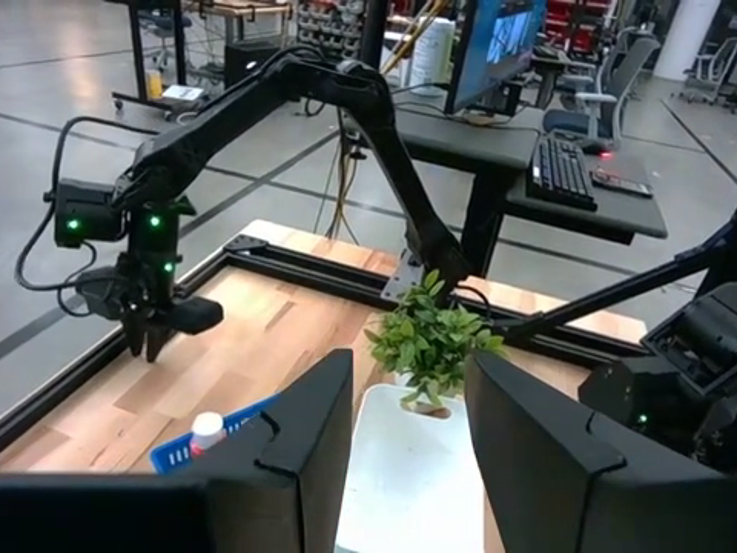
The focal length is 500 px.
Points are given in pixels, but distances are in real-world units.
**Question:** Please determine how far apart the point at (x=284, y=149) and the point at (x=23, y=158) are.
**Answer:** About 5.8 feet

**Question:** Please tell me the depth of the point at (x=266, y=332) as seen from the camera.
**Answer:** About 2.4 feet

**Question:** The point at (x=23, y=158) nearer to the lens than the point at (x=241, y=245)? Reply YES or NO.
**Answer:** NO

**Question:** how far apart the point at (x=266, y=332) and the point at (x=178, y=496)
**Answer:** About 2.3 feet

**Question:** Does the point at (x=664, y=297) or the point at (x=284, y=149) sit farther from the camera?
**Answer:** The point at (x=284, y=149)

